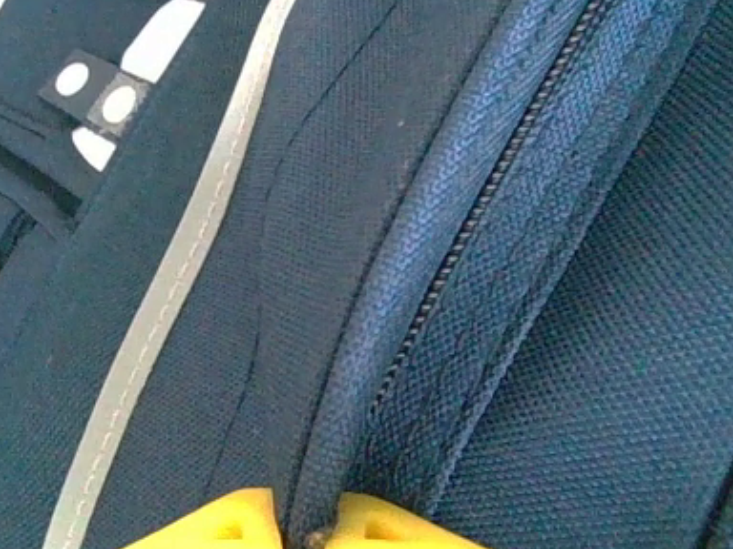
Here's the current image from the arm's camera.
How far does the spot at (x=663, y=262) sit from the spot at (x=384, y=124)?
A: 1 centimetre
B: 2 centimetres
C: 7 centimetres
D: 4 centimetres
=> D
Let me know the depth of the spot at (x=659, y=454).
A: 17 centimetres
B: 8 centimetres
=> B
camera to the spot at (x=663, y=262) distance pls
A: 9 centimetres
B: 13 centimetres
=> A
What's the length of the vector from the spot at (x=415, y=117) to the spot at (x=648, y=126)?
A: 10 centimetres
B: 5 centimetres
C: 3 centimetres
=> C
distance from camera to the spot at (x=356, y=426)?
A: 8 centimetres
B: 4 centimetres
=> A
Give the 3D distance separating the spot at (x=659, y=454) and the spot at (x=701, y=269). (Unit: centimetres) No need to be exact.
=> 2 centimetres
